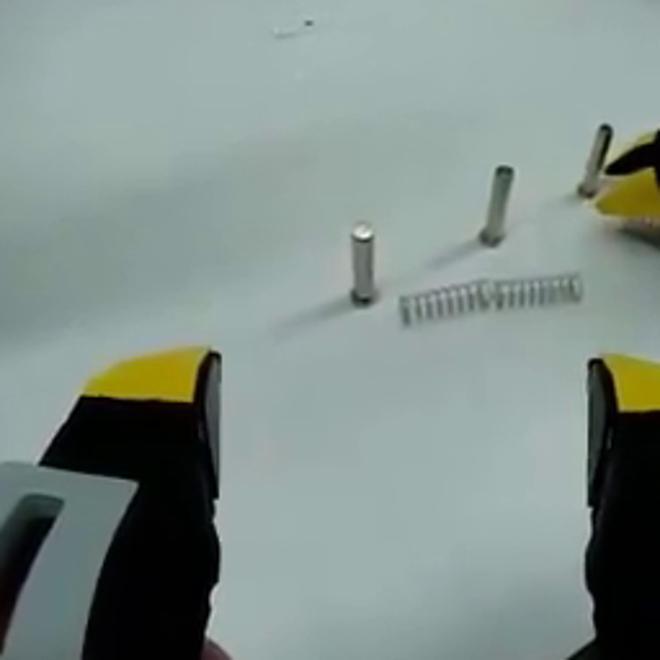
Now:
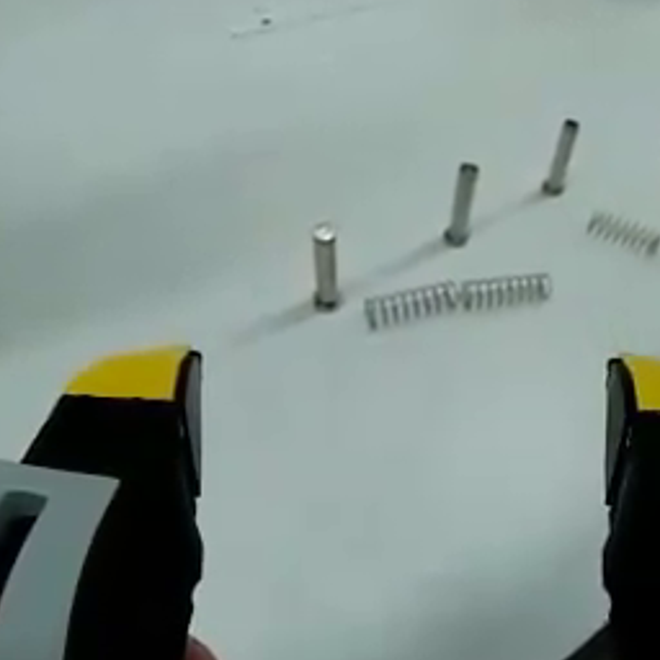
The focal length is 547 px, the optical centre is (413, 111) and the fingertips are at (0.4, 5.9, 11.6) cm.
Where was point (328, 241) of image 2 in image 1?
[366, 239]
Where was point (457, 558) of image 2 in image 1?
[474, 551]
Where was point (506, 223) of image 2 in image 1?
[541, 224]
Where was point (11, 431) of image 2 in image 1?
[38, 424]
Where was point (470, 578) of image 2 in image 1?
[485, 572]
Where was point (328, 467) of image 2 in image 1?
[357, 458]
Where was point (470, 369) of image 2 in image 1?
[499, 367]
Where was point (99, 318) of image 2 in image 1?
[137, 312]
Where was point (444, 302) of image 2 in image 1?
[477, 301]
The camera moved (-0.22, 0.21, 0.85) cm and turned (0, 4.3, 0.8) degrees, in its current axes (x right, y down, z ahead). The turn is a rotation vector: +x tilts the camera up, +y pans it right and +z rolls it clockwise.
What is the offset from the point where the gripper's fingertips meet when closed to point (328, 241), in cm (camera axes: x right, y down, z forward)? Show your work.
Same point in image 1: (366, 239)
Lens distortion: small
Without the rotation = (366, 239) rotated by (0, -4.3, -0.8) degrees = (326, 241)
Parallax in x = 326 - 328 = -2 px, too small to triangulate
Depth ≈ 25.8 cm
Right of the camera ≈ -4.1 cm
Down from the camera ≈ 6.3 cm
Offset = (right, down, depth) - fingertips = (-4.1, 6.3, 25.8) - (0.4, 5.9, 11.6) = (-4.5, 0.4, 14.2) cm
Would the fingertips close on that exact spot? no
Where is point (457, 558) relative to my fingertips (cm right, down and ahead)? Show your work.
Same point in image 1: (474, 551)
Lens distortion: too large to triangulate
Depth ≈ 17.5 cm
Right of the camera ≈ 1.9 cm
Down from the camera ≈ 19.0 cm
Offset = (right, down, depth) - fingertips = (1.9, 19.0, 17.5) - (0.4, 5.9, 11.6) = (1.5, 13.1, 5.9) cm
Would the fingertips close on that exact spot? no
